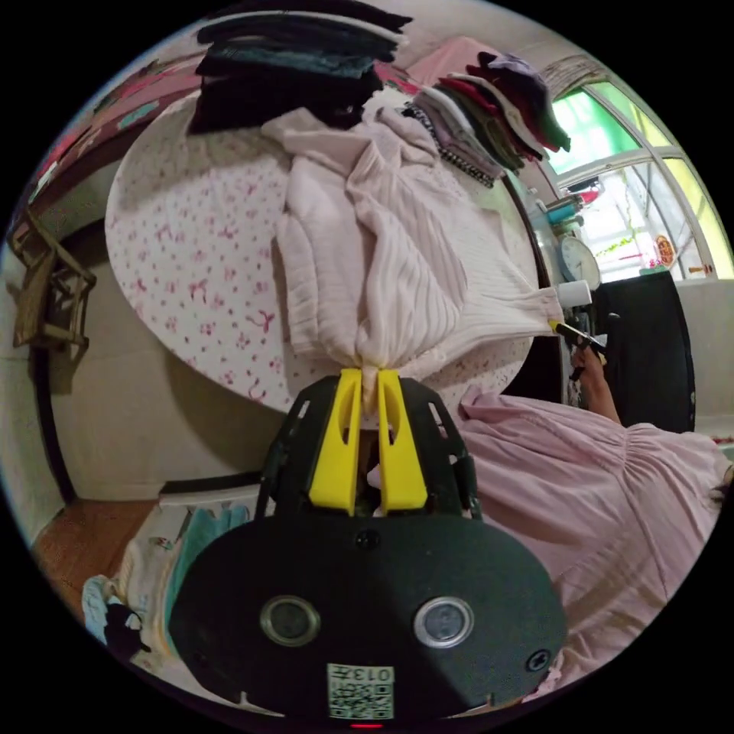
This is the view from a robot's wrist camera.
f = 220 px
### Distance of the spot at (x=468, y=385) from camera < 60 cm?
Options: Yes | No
Yes

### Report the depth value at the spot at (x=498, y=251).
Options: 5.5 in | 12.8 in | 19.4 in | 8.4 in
19.4 in

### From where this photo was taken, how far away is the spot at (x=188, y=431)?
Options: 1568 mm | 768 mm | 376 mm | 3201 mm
768 mm

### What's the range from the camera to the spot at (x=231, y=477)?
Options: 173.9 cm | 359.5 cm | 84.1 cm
84.1 cm

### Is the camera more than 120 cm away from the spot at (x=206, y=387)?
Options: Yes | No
No

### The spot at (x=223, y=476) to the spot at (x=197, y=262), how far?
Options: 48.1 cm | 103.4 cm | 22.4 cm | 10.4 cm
103.4 cm

